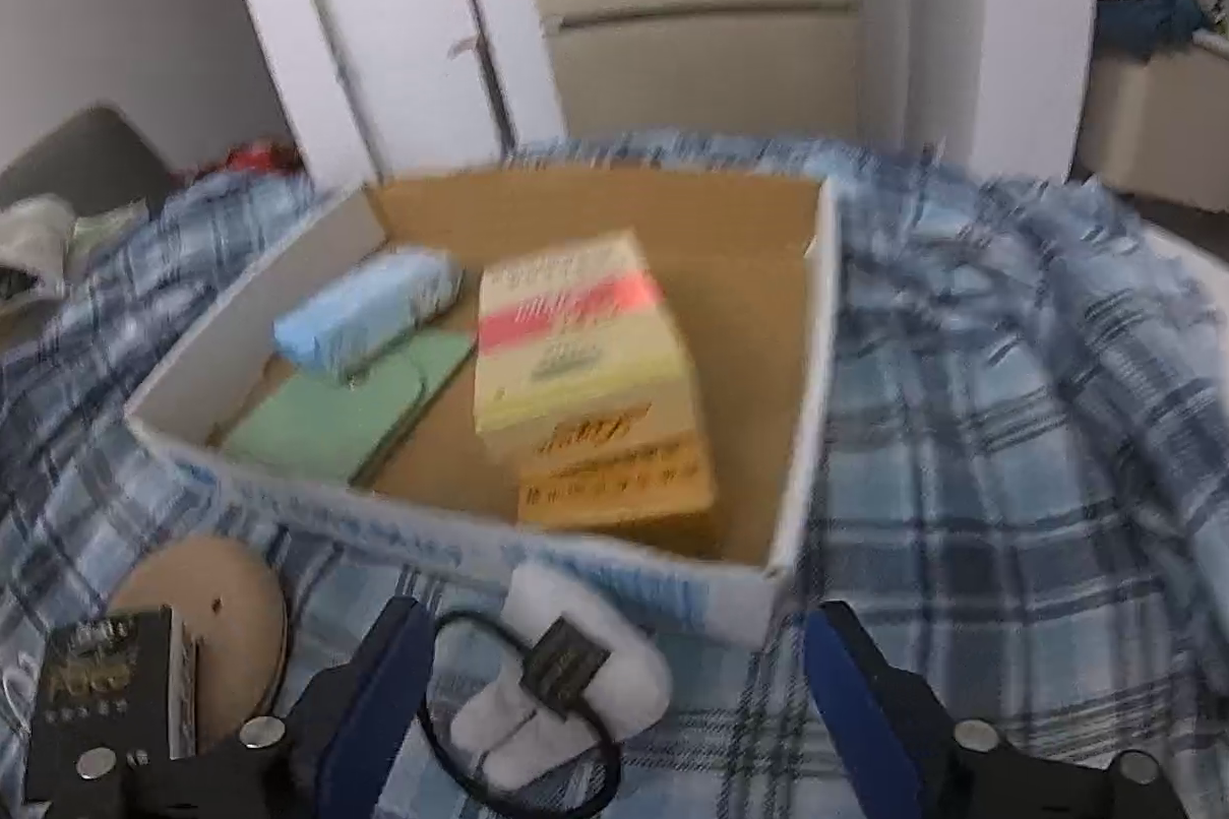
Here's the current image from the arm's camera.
Planning a pinch grasp on the small yellow carton at x=582, y=373: how wide is it in centimeters? No need to be exact.

About 6 cm

Tell me how far into the scene the white soft pouch sits, measured from the camera. Report lengths in centimeters. No need to be exact.

About 13 cm

between the cardboard box at x=741, y=249 and the small yellow carton at x=582, y=373 which is further from camera

The cardboard box

